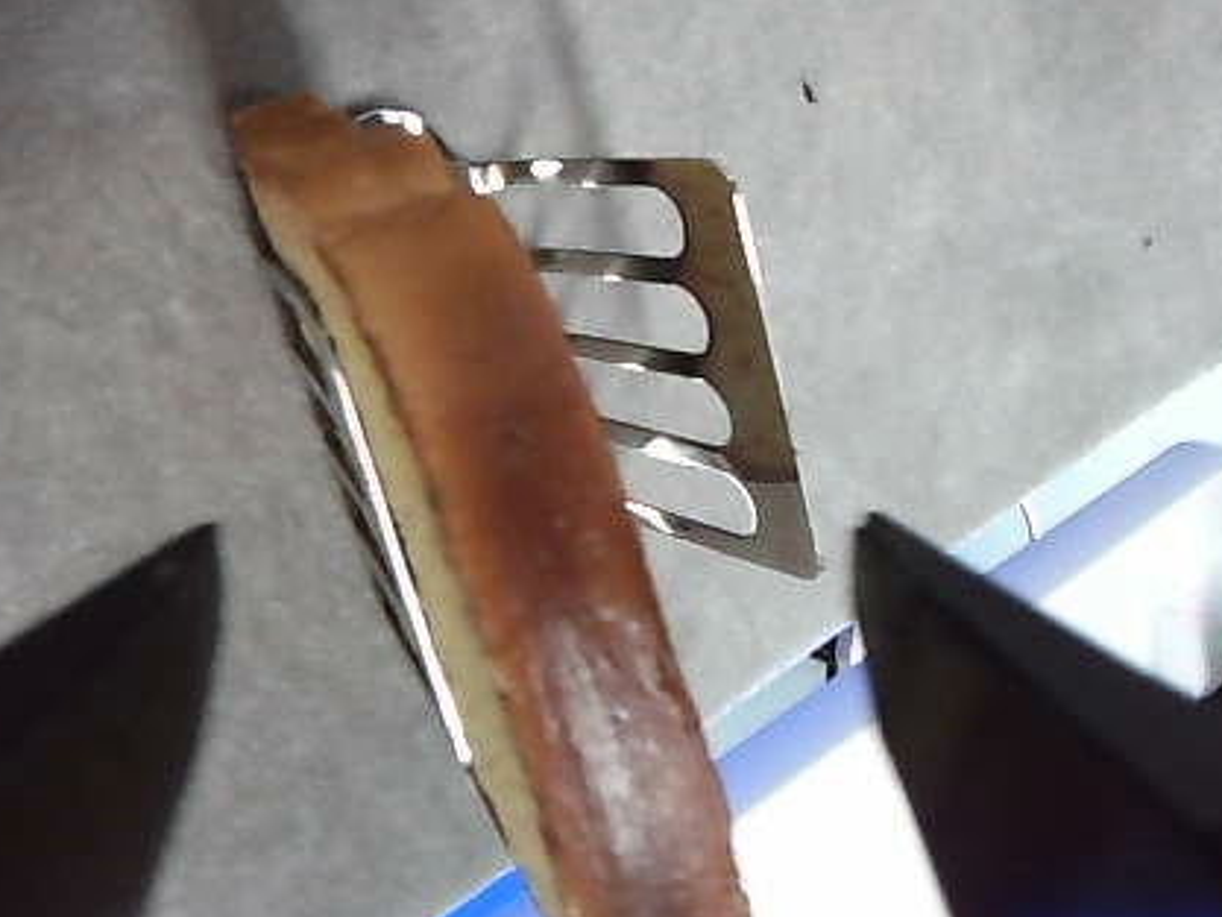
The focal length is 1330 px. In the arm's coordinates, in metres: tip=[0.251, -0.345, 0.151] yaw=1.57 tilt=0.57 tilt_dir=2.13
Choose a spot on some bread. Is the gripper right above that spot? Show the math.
Bread: pixel (596, 777)
Spot straight below the gripper: (548, 614)
Error right in the picture ≈ 0.000 m
Error up in the picture ≈ -0.011 m
Picture right, in the arm's axes = (cos(yaw), sin(yaw)) = (cos(1.57), sin(1.57)) = (0.001, 1.000)
Picture up, in the arm's axes = (-sin(yaw), cos(yaw)) = (-1.000, 0.001)
Move = error right · picture right + error up · picture up = 0.000 · (0.001, 1.000) + (-0.011) · (-1.000, 0.001) = (0.011, 0.000) m
Target = tip + move = (0.251, -0.345) + (0.011, 0.000) = (0.262, -0.345) m
Distance to move = √(0.011² + 0.000²) = 0.011 m
Lined up (within 0.02 m)? 0.011 < 0.02, so yes
